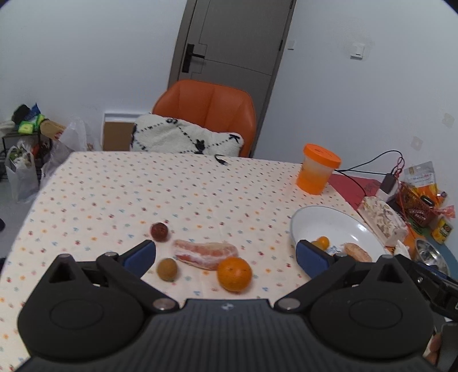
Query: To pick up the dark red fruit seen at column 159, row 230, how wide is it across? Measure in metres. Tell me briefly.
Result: I'd estimate 0.027 meters.
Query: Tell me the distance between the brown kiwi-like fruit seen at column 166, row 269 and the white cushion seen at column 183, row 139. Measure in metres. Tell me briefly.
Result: 0.682 meters or so.
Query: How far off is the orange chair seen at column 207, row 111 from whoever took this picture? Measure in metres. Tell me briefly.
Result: 0.937 meters from the camera.
